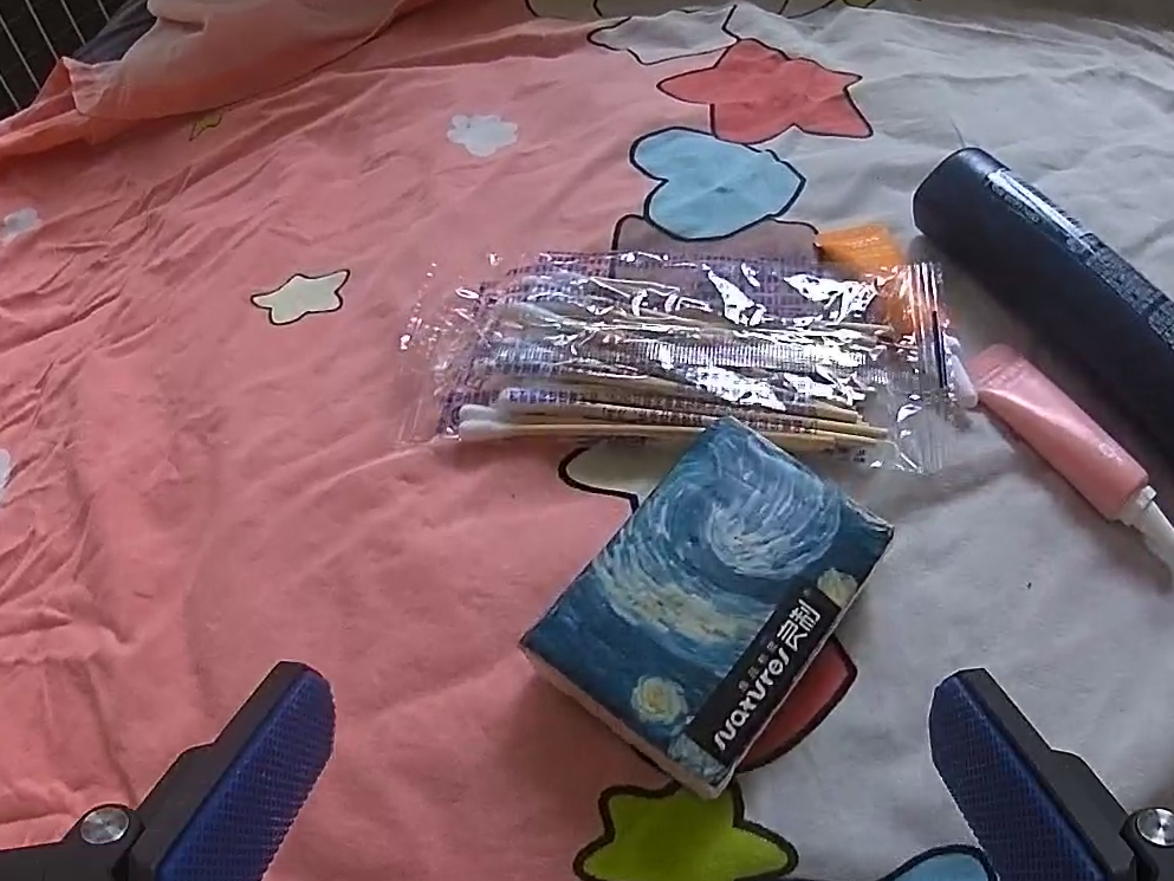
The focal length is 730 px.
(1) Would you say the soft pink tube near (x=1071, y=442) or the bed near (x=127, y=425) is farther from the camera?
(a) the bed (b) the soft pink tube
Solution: (a)
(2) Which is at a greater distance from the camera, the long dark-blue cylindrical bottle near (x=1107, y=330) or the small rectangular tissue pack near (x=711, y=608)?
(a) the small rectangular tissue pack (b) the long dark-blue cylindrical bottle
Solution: (b)
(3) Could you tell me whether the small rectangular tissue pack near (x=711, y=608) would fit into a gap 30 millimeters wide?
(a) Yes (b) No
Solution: (b)
